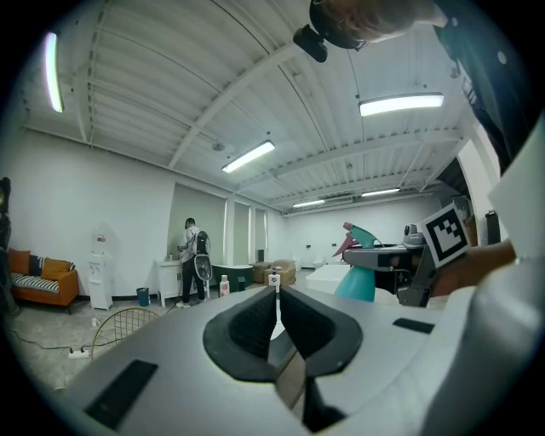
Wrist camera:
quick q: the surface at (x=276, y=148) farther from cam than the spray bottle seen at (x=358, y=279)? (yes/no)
Yes
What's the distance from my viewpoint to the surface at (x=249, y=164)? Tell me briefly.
2.64 m from the camera.
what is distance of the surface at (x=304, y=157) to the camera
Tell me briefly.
Around 2.42 m.
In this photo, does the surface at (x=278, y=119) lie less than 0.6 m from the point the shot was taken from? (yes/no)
No
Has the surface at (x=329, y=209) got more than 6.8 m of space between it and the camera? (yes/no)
No
